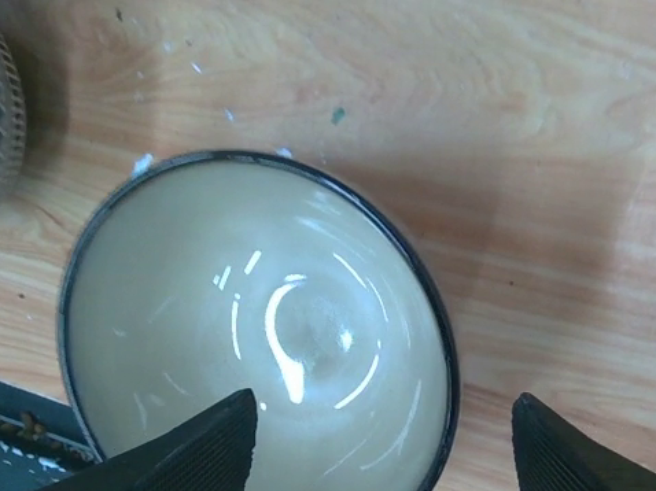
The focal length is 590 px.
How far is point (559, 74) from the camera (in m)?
0.192
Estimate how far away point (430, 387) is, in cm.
17.0
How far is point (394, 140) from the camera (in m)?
0.211
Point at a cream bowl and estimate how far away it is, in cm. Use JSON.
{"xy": [247, 284], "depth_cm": 21.0}
